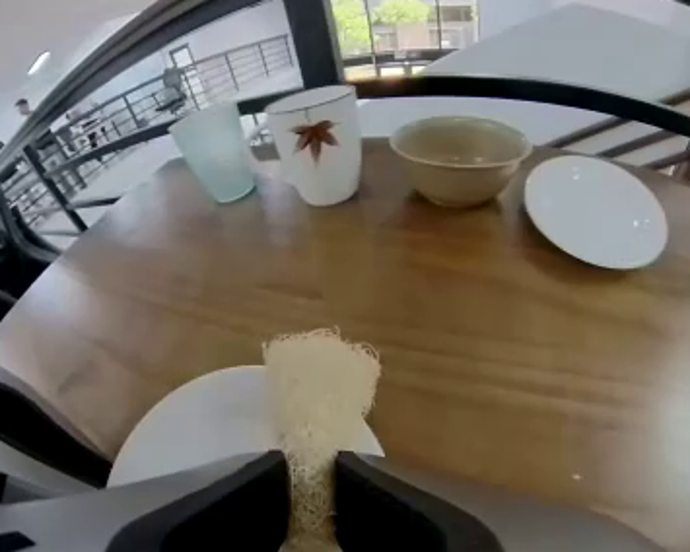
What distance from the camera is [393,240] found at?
0.750 ft

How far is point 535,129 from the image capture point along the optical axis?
4.419 feet

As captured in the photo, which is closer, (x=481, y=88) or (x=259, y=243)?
(x=259, y=243)

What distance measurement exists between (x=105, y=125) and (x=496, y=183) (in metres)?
4.645

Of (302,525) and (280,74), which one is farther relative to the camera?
(280,74)

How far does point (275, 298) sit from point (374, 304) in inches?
2.77

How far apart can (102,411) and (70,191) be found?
4205 millimetres

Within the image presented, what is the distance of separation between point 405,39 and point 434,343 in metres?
4.606

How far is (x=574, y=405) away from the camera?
0.121m

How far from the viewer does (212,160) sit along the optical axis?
0.292m

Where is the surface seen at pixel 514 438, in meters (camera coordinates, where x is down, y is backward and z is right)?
(0.074, -0.117, 0.081)

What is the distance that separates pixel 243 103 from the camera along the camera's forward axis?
18.93 inches

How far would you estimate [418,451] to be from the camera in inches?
4.75

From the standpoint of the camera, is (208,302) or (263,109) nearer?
(208,302)

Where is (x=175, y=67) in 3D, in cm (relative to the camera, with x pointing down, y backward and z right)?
(-297.5, -331.1, -225.8)

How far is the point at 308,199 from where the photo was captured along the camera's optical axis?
280 millimetres

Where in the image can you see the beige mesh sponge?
(319,389)

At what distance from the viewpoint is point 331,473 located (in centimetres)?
9.0
